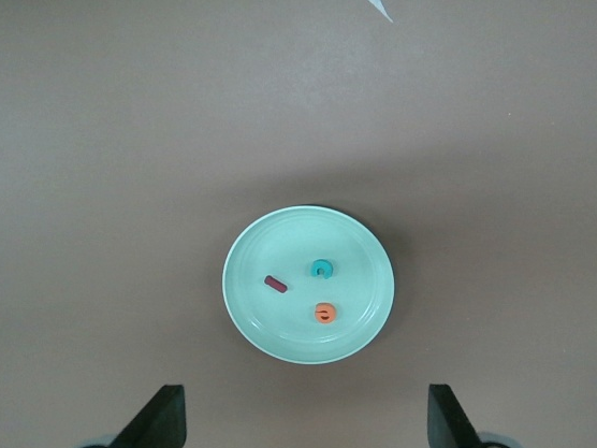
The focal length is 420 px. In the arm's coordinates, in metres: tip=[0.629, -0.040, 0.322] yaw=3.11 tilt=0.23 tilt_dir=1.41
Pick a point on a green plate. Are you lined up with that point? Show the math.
Green plate: pixel (250, 306)
Going straight down, the gripper lands at: (333, 202)
Gap right in the picture ≈ -0.101 m
Gap up in the picture ≈ -0.124 m
Picture right, in the arm's axes = (cos(yaw), sin(yaw)) = (cos(3.11), sin(3.11)) = (-1.000, 0.032)
Picture up, in the arm's axes = (-sin(yaw), cos(yaw)) = (-0.032, -1.000)
Move = gap right × picture right + gap up × picture up = -0.101 × (-1.000, 0.032) + (-0.124) × (-0.032, -1.000) = (0.105, 0.121) m
Target = tip + move = (0.629, -0.040) + (0.105, 0.121) = (0.734, 0.081) m
Distance to move = √(0.105² + 0.121²) = 0.160 m
Lined up (within 0.02 m)? 0.160 ≥ 0.02, so no
